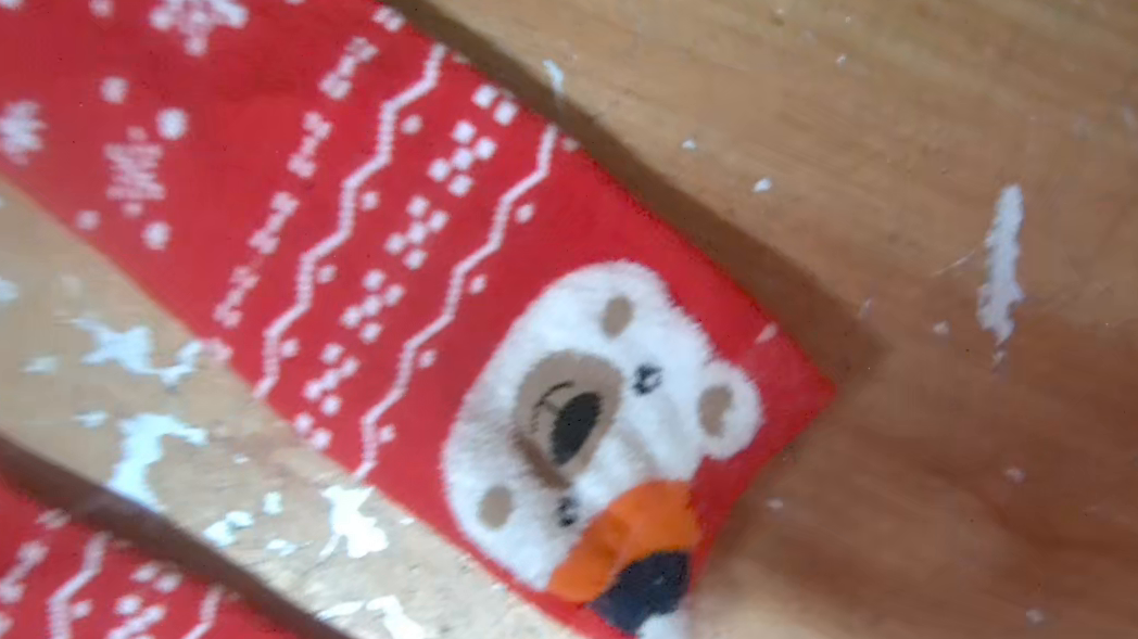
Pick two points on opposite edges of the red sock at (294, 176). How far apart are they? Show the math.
Physical span ≈ 7.6 cm
Edge pixels: (184, 320), (408, 29)
Span in the image = √((408 − 184)² + (320 − 29)²) = 367 px
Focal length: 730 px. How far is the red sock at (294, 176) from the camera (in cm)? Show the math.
Depth = focal length × physical span ÷ span in the image = 730 × 7.6 ÷ 367 = 15.1 cm
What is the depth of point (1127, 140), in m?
0.141
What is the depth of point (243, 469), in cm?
16.5
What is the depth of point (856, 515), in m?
0.150
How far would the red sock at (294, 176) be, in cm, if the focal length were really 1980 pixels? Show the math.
Depth = focal length × physical span ÷ span in the image = 1980 × 7.6 ÷ 367 = 41.0 cm
